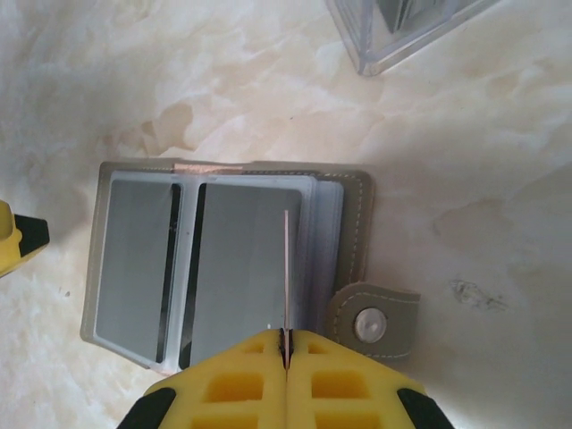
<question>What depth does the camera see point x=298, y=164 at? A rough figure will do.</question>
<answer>Somewhere near 15 cm.</answer>
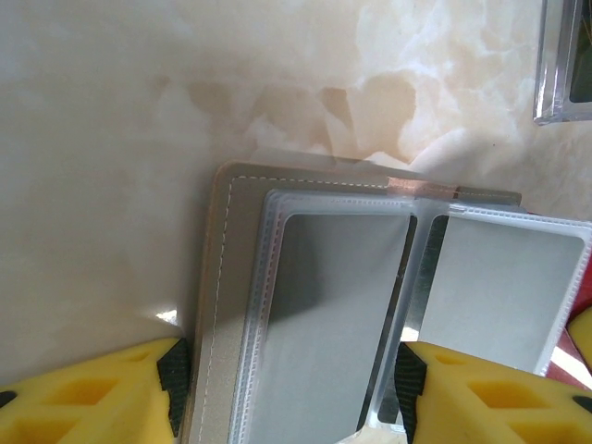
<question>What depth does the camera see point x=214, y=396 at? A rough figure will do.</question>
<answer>Somewhere near 10 cm.</answer>
